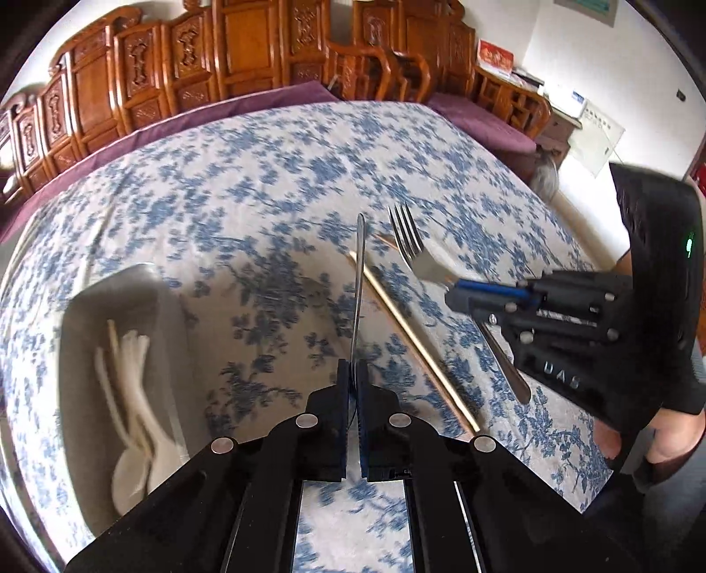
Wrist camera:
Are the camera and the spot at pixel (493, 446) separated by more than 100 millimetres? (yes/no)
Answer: No
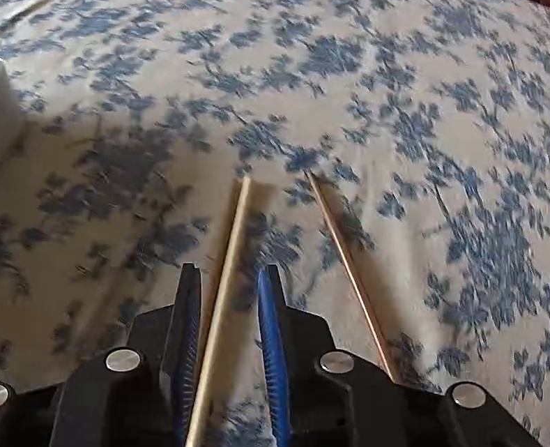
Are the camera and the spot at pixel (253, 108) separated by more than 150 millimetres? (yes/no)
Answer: Yes
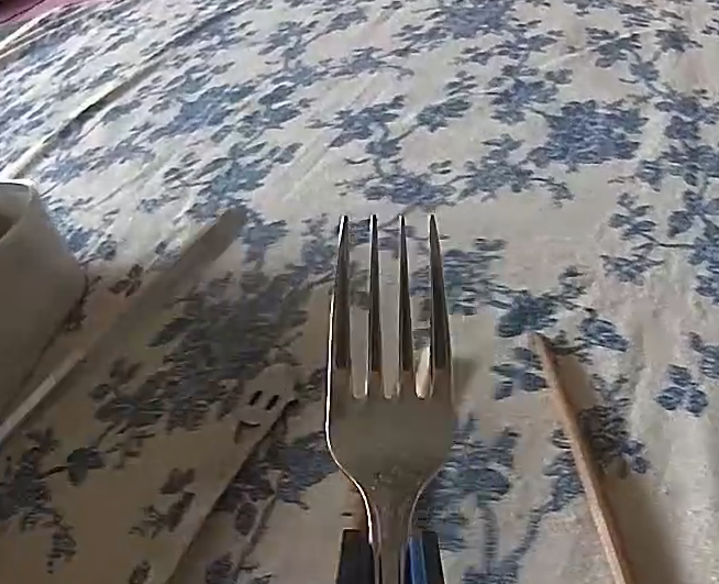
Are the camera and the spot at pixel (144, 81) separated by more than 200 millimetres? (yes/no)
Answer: Yes
